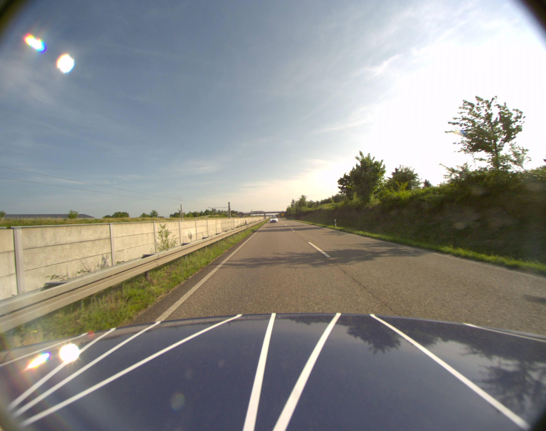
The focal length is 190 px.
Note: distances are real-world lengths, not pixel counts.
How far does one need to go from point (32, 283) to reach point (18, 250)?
173 cm

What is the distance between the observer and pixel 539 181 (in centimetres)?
826

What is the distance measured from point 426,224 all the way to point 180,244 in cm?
2426

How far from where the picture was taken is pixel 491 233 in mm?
8476

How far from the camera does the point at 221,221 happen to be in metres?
42.3

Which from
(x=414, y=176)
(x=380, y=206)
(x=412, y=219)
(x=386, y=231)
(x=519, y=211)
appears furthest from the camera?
(x=414, y=176)

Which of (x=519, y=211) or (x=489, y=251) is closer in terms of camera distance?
(x=489, y=251)

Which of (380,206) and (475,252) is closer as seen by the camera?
(475,252)

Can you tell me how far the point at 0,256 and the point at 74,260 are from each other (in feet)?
10.9

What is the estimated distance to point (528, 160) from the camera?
935 cm

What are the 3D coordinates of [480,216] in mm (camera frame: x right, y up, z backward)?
(10541, 48, -9799)

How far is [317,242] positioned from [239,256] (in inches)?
201

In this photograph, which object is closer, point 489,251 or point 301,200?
point 489,251

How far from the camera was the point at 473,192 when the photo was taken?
9992 mm

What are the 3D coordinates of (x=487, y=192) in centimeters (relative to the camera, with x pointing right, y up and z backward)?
(1081, 126, -970)

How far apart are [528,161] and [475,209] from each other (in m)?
2.89

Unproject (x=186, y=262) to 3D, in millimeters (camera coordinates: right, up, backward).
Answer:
(-3104, -1592, -6770)

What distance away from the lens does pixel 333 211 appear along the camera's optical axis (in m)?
37.3

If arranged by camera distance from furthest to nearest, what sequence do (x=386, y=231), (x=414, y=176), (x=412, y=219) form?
(x=414, y=176) > (x=386, y=231) > (x=412, y=219)

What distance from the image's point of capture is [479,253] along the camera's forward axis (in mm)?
7739

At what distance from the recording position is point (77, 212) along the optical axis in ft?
172

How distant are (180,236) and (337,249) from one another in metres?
20.7

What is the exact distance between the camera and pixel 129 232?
610 inches
